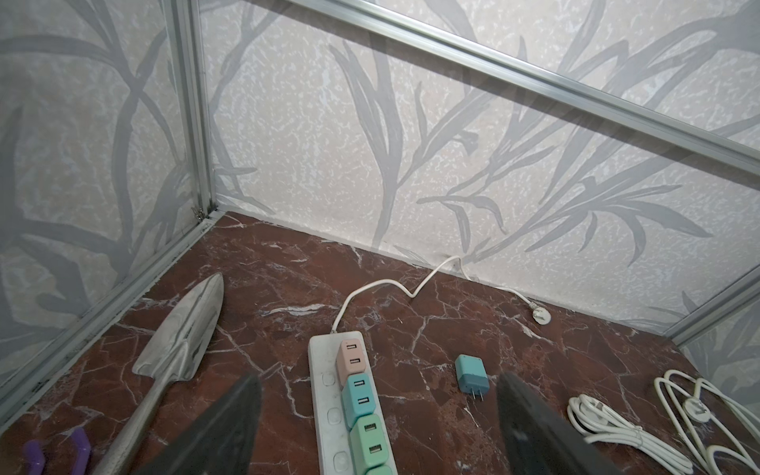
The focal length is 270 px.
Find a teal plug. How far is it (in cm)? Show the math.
Position in the image: (473, 381)
Edge pixels: (457, 379), (486, 374)
Apparent size = sqrt((486 - 457)^2 + (379 - 374)^2) = 29 px
Physical size: about 4.6 cm
Depth = focal length * physical size / apparent size = 270 * 4.6 / 29 = 42.8 cm
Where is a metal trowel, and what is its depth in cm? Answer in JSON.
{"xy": [170, 358], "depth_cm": 32.4}
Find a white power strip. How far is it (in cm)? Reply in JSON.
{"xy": [333, 447], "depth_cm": 29.1}
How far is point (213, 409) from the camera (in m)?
0.075
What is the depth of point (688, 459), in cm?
40.3
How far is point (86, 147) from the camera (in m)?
0.346
